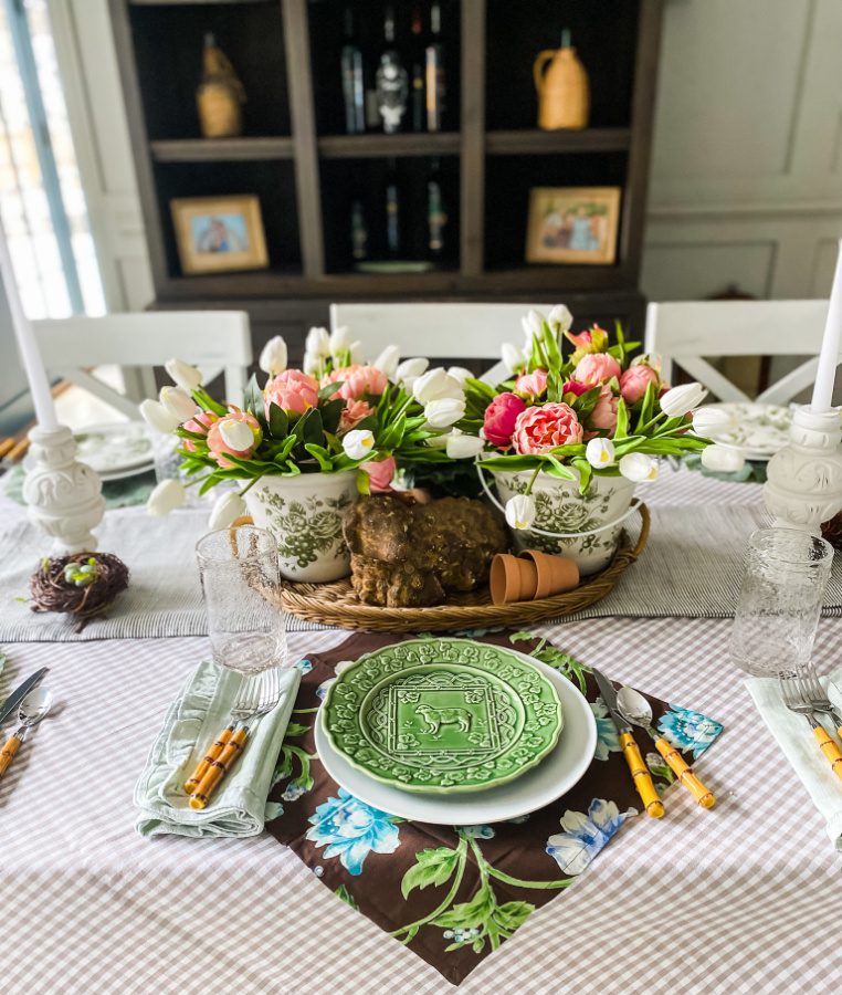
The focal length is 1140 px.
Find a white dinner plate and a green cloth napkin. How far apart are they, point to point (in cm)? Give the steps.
White dinner plate: pixel (492, 798), depth ≈ 106.5 cm
Green cloth napkin: pixel (195, 744), depth ≈ 114.6 cm
Gap across the image ≈ 29.6 cm
Depth gap = 114.6 − 106.5 = 8.1 cm
Total distance = √(gap across the image² + depth gap²) = √(29.6² + 8.1²) = 30.7 cm
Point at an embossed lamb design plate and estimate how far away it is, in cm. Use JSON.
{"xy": [442, 715], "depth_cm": 115.9}
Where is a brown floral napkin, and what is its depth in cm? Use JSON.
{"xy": [459, 862], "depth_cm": 102.3}
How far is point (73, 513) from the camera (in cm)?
142.4
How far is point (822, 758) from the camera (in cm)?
111.7
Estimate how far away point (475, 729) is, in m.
1.137
